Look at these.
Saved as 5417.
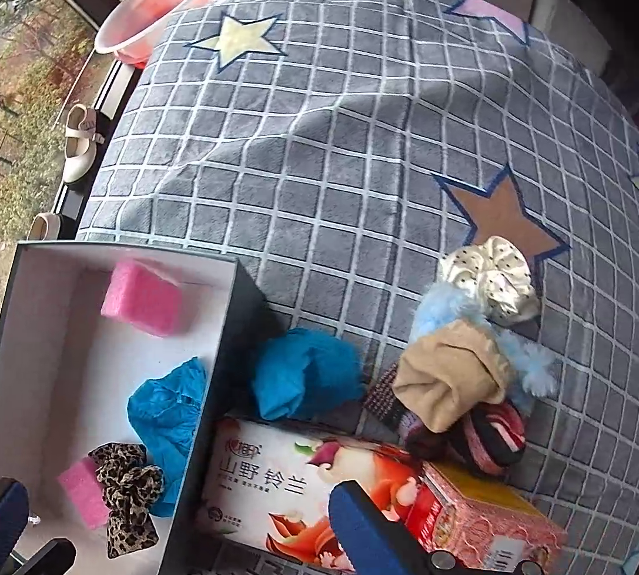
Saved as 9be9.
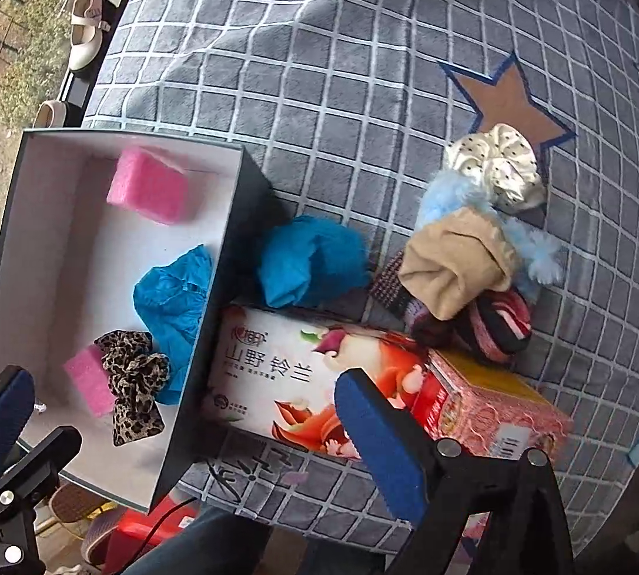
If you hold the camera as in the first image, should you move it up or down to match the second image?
down
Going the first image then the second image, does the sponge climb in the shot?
yes
